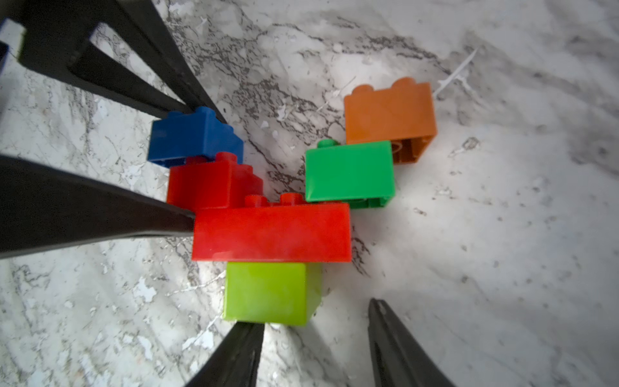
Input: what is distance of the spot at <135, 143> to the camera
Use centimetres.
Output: 14.5
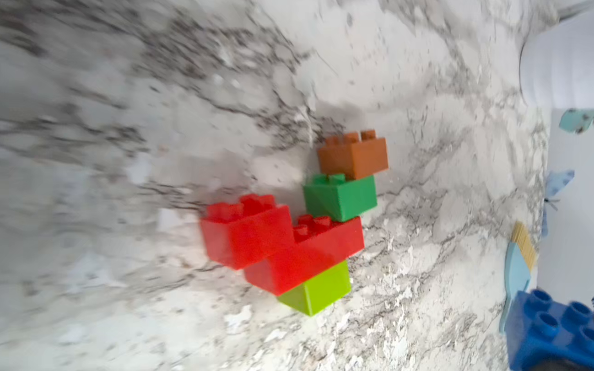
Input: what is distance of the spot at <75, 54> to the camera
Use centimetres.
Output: 13.3
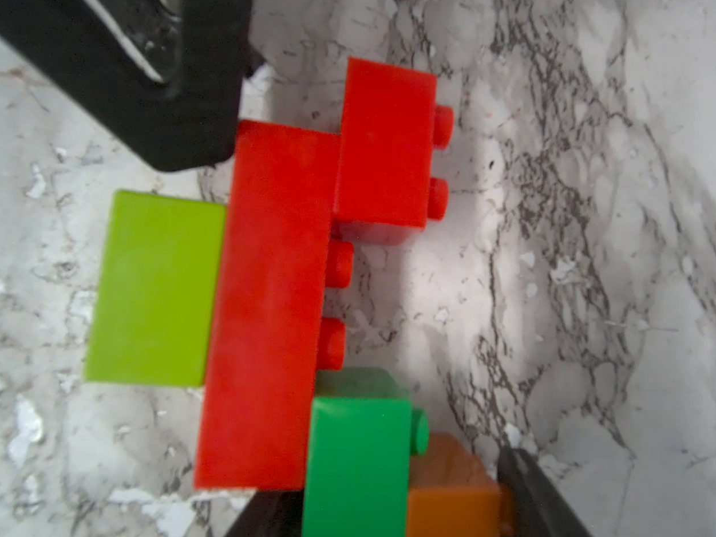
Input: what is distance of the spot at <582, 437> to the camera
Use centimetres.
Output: 11.1
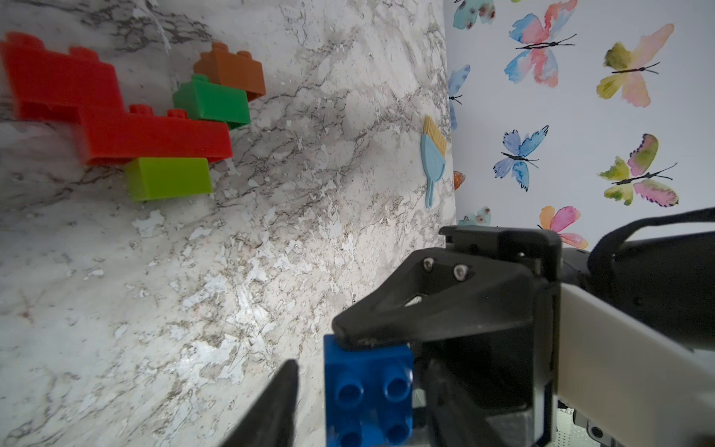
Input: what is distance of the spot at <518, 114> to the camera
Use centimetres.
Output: 59.9
